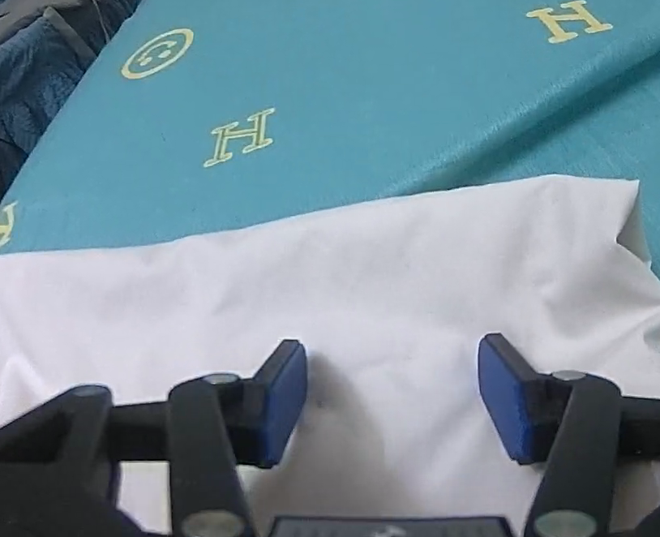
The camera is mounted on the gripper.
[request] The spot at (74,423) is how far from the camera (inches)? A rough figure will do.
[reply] 3
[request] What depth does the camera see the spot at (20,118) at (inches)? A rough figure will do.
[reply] 34
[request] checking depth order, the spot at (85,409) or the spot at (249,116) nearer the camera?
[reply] spot at (85,409)
